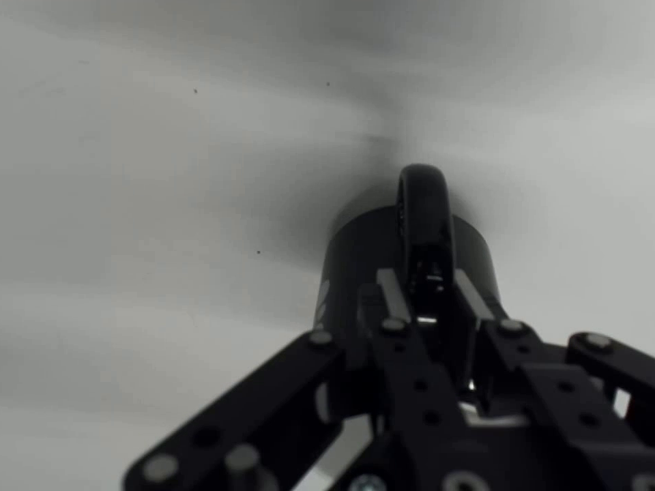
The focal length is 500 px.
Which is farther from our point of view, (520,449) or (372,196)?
(372,196)

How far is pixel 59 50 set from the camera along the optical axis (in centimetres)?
20.5

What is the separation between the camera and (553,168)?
0.770 feet

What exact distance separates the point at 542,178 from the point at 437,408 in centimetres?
18.0

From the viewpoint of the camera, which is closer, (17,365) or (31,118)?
(31,118)

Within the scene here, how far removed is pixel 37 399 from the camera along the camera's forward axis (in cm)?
41.0

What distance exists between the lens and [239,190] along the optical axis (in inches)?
9.90

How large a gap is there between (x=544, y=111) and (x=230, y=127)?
138mm

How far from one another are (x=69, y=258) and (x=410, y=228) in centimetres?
21.5

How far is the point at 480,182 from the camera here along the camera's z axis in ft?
0.794

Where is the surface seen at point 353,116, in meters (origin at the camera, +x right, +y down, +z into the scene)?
(0.012, -0.057, 0.220)

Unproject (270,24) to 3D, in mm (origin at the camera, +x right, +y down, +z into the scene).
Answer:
(-22, -86, 194)

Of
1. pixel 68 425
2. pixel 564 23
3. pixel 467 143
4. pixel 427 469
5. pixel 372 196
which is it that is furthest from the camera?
pixel 68 425

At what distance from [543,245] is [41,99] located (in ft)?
0.836

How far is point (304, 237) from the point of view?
0.894 ft

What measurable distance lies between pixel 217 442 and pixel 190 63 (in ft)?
0.542

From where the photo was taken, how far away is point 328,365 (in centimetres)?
11.0

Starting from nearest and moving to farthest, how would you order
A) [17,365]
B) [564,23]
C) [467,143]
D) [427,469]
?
1. [427,469]
2. [564,23]
3. [467,143]
4. [17,365]

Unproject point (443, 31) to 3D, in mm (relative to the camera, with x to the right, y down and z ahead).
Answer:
(45, -83, 193)

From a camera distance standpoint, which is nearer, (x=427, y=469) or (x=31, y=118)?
(x=427, y=469)

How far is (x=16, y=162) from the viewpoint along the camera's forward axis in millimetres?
245

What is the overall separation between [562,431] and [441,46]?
15.7cm

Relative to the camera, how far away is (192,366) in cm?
36.8
